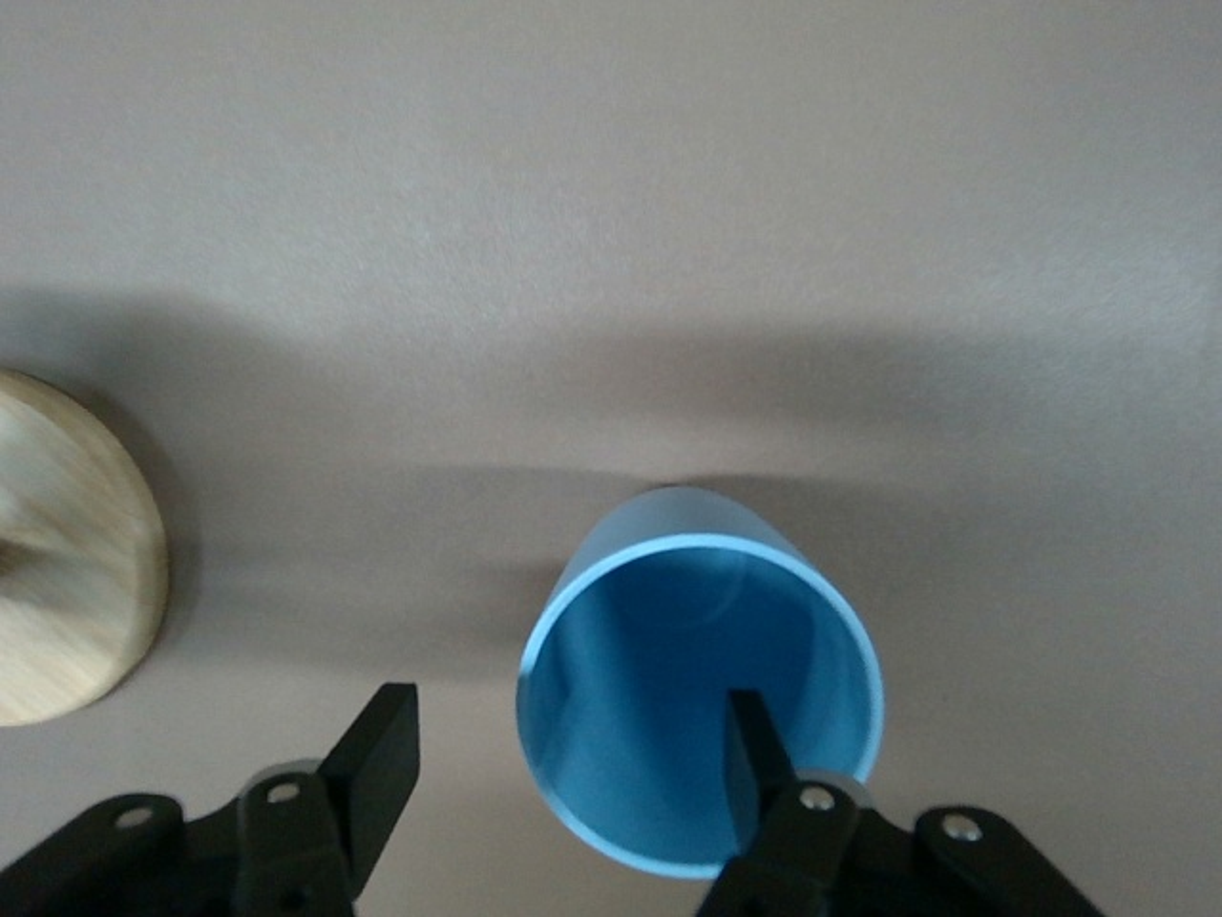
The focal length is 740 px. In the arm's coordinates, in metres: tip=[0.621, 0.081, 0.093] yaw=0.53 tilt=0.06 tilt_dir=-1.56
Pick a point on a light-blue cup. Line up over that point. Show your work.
Light-blue cup: at (680, 602)
Going straight down, the gripper lands at: (574, 724)
Gap right in the picture ≈ 0.029 m
Gap up in the picture ≈ 0.000 m
Picture right, in the arm's axes = (cos(yaw), sin(yaw)) = (cos(0.53), sin(0.53)) = (0.863, 0.506)
Picture up, in the arm's axes = (-sin(yaw), cos(yaw)) = (-0.506, 0.863)
Move = gap right × picture right + gap up × picture up = 0.029 × (0.863, 0.506) + 0.000 × (-0.506, 0.863) = (0.025, 0.015) m
New position = tip + move = (0.621, 0.081) + (0.025, 0.015) = (0.646, 0.096) m
Distance to move = √(0.025² + 0.015²) = 0.029 m
Lined up before the move (within 0.02 m)? 0.029 ≥ 0.02, so no
